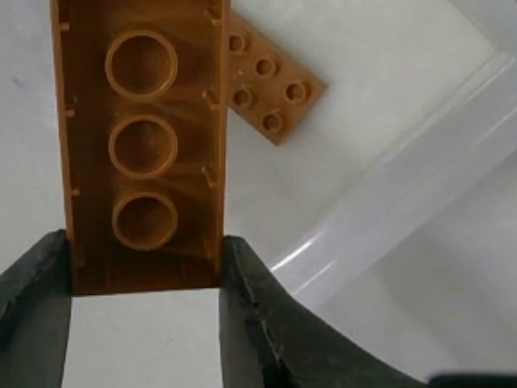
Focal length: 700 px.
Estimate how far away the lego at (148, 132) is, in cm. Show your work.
Physical span ≈ 3.0 cm
Edge pixels: (59, 136), (224, 130)
Span in the image = √((224 − 59)² + (136 − 130)²) = 165 px
Distance = focal length × physical span / span in the image = 700 × 3.0 / 165 = 12.7 cm
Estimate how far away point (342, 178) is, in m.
0.293
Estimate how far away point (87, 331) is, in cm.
36.3
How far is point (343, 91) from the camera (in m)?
0.286
